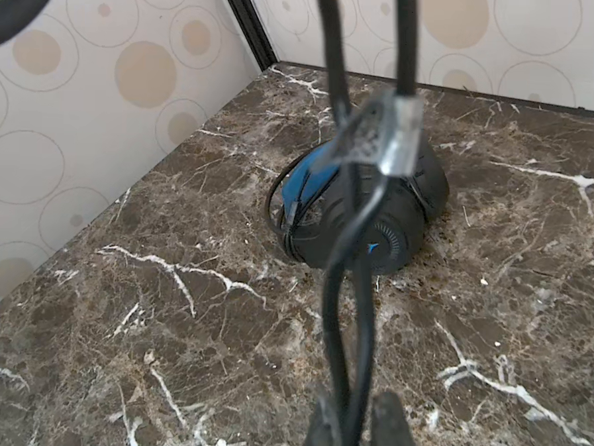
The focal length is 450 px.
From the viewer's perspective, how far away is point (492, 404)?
0.340 meters

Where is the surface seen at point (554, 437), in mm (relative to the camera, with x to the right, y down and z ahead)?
(182, 139, 310)

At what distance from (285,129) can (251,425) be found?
407mm

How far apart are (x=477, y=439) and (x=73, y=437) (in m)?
0.381

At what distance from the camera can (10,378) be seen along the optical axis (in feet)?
1.914

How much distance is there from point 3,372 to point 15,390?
0.135ft

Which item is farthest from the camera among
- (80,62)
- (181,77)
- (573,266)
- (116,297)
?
(181,77)

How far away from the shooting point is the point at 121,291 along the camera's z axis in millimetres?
602

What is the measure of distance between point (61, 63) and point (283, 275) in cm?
47.5

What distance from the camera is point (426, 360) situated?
1.254ft

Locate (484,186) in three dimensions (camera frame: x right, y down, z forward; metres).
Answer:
(0.208, -0.038, 0.467)

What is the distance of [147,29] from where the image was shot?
758 mm

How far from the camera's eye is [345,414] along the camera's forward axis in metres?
0.094

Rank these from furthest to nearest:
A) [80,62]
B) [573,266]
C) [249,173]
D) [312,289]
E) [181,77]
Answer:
1. [181,77]
2. [80,62]
3. [249,173]
4. [312,289]
5. [573,266]

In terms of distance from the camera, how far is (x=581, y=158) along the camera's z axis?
0.435 m

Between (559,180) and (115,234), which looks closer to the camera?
(559,180)

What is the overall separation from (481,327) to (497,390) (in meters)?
0.050

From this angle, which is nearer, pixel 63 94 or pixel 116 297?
pixel 116 297

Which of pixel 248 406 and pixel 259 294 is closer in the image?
pixel 248 406

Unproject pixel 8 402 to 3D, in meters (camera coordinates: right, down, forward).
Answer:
(-0.305, 0.175, 0.560)

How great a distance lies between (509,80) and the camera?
1.810 feet

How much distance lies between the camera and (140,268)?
24.20 inches

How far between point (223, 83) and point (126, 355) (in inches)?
20.67
